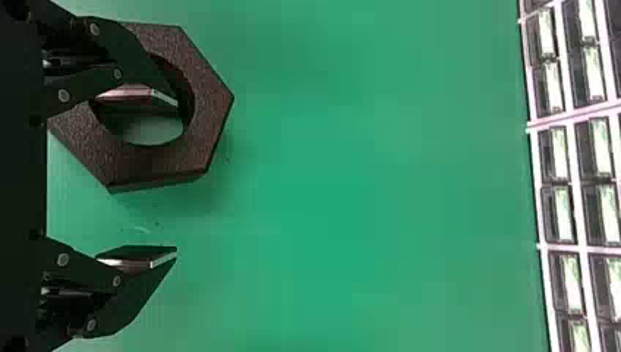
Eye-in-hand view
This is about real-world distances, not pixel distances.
Pixel (444, 210) and pixel (179, 317) are 30 cm apart.
The depth of pixel (504, 226) is 40 cm.
The z-distance from the camera to pixel (363, 154) is 34 cm.
Of pixel (350, 153) and pixel (179, 317), the one nearer the lens is pixel (179, 317).
The distance between the camera and pixel (344, 170) comes out to 33 cm.
The distance between the camera and pixel (444, 210) comes out to 37 cm.
